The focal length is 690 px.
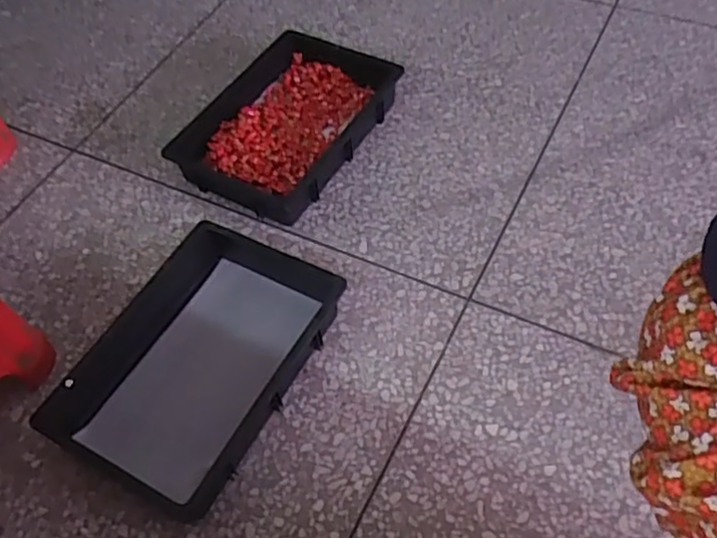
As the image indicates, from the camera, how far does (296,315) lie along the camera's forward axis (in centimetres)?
120.6

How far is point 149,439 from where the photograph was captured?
1108 millimetres

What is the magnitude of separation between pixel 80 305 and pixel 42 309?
7.0 centimetres

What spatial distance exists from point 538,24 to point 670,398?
1426mm

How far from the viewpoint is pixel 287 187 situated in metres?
1.38

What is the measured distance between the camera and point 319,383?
1.13 meters

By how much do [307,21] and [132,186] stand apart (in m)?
0.62

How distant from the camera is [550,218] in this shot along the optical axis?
4.224 feet

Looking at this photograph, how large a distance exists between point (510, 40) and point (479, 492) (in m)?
0.99

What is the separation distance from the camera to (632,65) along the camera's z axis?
146.3 centimetres

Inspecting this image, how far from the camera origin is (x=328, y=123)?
1442 mm

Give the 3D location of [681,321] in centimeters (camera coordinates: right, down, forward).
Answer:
(12.7, 2.1, 27.0)

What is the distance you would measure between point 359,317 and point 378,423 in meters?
0.19

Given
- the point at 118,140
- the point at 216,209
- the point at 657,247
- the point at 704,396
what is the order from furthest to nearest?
the point at 118,140, the point at 216,209, the point at 657,247, the point at 704,396

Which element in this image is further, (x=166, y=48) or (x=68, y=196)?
(x=166, y=48)

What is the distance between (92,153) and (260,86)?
0.39 metres

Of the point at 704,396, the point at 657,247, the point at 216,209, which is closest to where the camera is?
the point at 704,396

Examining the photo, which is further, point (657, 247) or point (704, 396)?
point (657, 247)

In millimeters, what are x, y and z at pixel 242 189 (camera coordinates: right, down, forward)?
(-232, -159, 1366)

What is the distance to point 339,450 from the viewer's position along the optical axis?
1068 millimetres

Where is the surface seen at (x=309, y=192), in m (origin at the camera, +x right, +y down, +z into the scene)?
(-0.099, -0.155, 1.388)

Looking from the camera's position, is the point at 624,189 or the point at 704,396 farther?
the point at 624,189

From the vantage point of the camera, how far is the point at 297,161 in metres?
1.36
